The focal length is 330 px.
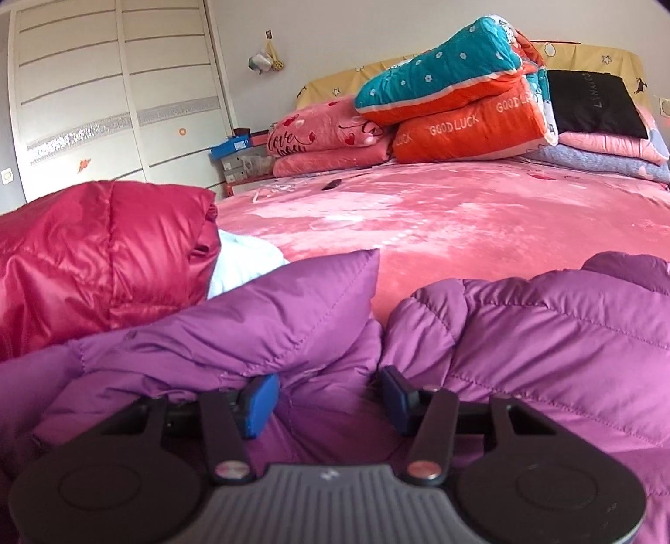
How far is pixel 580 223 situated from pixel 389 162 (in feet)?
2.879

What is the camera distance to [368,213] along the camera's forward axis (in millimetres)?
554

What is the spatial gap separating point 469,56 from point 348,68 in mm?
1106

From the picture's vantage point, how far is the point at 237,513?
4.5cm

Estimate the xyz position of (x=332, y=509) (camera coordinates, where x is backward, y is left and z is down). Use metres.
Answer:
(-0.047, 0.000, 0.043)

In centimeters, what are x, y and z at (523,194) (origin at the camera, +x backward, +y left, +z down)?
(-55.7, -37.7, -16.2)

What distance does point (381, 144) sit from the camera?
1175 mm

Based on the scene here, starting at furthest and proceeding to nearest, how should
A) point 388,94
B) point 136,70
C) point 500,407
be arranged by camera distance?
point 136,70
point 388,94
point 500,407

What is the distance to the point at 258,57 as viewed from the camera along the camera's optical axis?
1.822 m

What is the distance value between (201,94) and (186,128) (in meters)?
0.326

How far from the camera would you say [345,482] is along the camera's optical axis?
0.054 m

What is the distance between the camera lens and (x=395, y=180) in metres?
0.818

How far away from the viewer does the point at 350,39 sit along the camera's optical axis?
4.988ft

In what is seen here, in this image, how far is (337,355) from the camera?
0.538 ft

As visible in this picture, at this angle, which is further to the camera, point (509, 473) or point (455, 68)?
point (455, 68)

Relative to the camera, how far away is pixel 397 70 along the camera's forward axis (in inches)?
38.63

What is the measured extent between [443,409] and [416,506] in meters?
0.041

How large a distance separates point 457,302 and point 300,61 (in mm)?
2149

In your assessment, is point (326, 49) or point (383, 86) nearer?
point (383, 86)

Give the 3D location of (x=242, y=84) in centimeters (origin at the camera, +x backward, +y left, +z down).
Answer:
(-213.8, 70.2, -146.9)

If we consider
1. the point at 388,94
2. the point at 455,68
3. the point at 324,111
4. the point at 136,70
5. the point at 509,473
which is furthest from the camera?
the point at 136,70

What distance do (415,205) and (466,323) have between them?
423 mm

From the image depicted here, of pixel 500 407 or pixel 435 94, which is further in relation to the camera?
pixel 435 94
